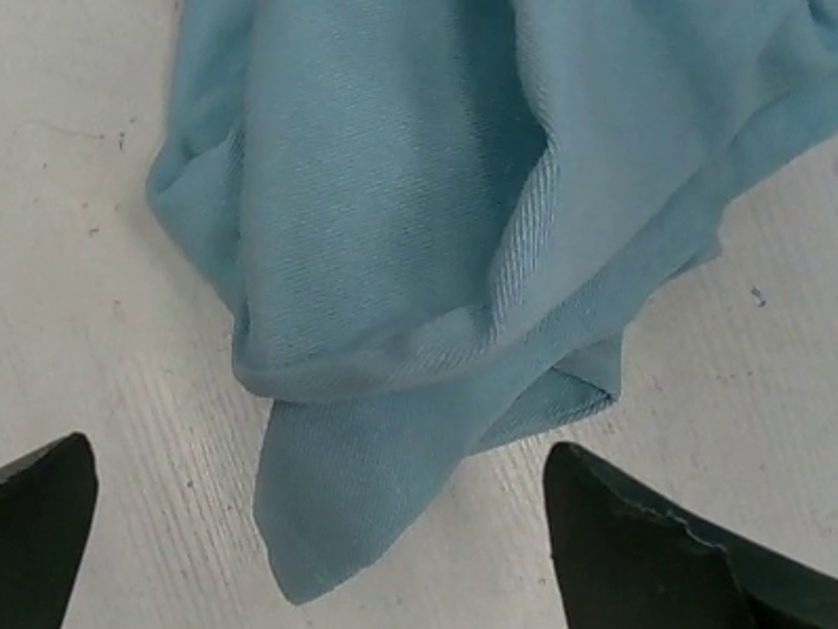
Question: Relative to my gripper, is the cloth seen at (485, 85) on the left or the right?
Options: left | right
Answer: right

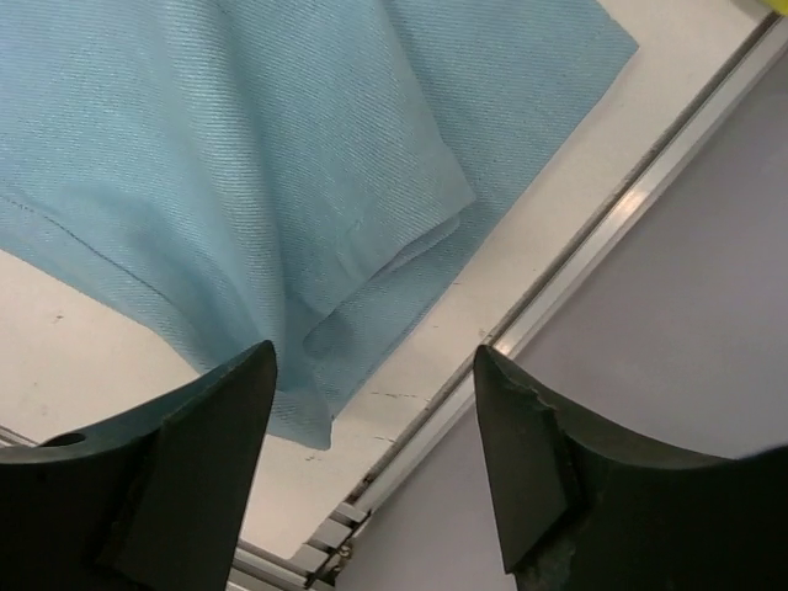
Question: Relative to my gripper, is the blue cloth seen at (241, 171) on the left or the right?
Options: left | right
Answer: left

